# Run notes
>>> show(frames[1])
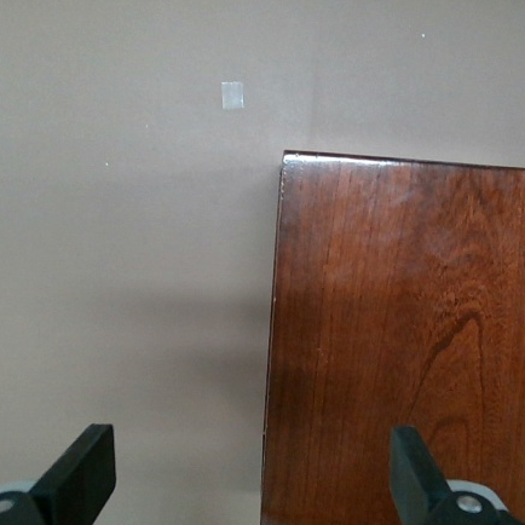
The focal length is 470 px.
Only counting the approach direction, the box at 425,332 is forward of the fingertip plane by 205 mm.
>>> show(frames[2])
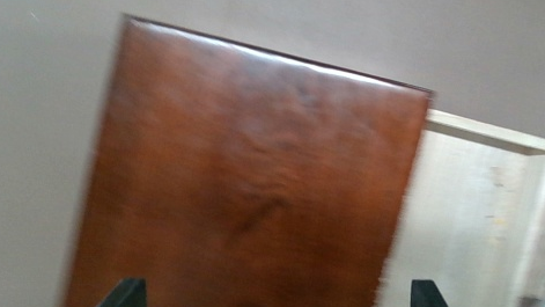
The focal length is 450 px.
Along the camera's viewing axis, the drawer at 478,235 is 462 mm out.
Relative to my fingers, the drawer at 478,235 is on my right.
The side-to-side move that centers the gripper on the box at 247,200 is 39 mm left.
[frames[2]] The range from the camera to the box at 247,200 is 362 mm.
